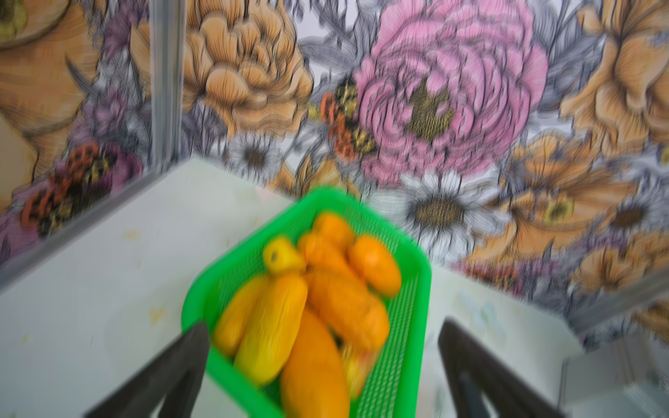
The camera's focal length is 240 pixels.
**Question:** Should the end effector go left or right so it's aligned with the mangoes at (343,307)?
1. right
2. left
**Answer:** 1.

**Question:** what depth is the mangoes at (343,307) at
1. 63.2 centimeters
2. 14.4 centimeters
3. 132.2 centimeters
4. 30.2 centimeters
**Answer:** 4.

